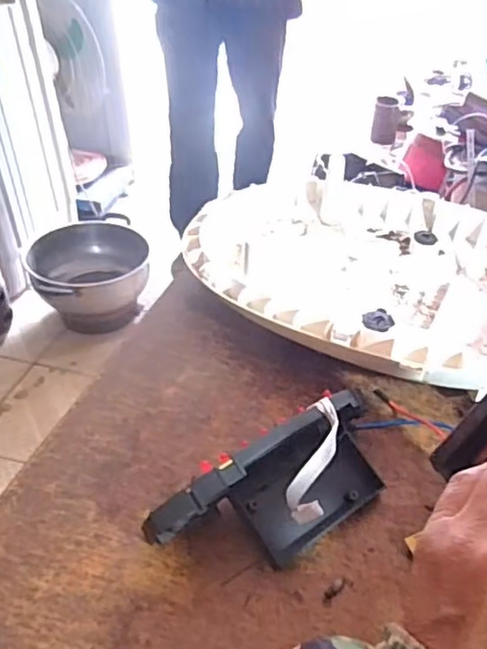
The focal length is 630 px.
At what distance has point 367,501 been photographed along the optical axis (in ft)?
1.331

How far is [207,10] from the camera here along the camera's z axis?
1.906 metres

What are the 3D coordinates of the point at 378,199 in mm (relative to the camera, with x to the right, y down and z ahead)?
(144, -131, 660)

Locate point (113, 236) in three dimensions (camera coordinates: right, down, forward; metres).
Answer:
(-0.362, -0.248, 1.873)

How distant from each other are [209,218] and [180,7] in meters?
1.558

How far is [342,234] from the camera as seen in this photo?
0.645m

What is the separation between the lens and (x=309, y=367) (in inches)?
19.98

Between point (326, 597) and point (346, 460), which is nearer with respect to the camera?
point (326, 597)

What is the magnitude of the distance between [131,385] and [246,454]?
0.514ft

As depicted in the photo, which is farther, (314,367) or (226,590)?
(314,367)

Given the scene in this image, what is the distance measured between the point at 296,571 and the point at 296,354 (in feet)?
0.634

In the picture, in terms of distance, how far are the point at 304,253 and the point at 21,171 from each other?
4.831 ft

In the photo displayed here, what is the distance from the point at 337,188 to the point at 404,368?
290 millimetres

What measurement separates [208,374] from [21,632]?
0.719ft

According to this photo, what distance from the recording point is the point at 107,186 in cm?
244.5

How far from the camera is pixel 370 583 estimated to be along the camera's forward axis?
367 millimetres

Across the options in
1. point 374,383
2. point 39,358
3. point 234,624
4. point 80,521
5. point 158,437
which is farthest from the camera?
point 39,358

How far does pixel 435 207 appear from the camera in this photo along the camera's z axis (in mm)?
637

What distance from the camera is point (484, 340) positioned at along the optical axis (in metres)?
0.518

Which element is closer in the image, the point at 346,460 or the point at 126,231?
the point at 346,460

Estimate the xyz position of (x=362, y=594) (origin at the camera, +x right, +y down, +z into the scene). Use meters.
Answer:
(0.070, 0.160, 0.362)

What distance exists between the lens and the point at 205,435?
452mm

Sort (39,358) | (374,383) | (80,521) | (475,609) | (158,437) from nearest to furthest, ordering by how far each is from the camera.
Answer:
(475,609) → (80,521) → (158,437) → (374,383) → (39,358)
